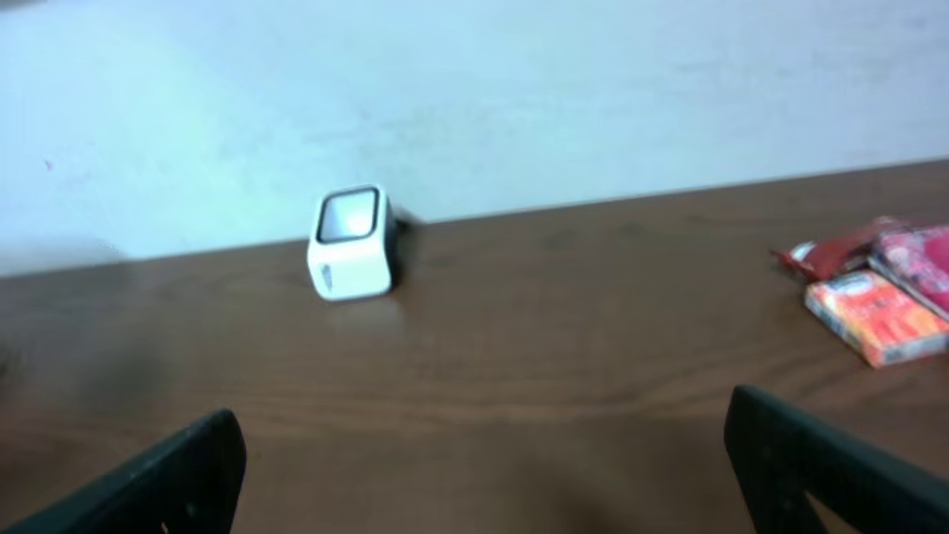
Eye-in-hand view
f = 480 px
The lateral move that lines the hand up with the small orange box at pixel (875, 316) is 29.8 centimetres right.
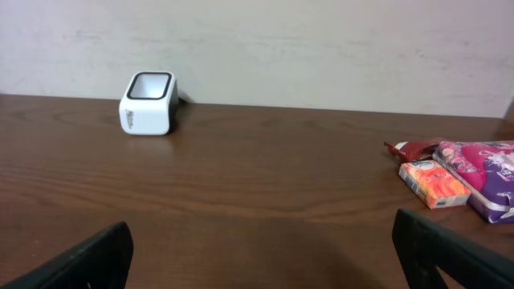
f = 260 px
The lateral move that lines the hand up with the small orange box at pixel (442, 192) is 24.4 centimetres right.
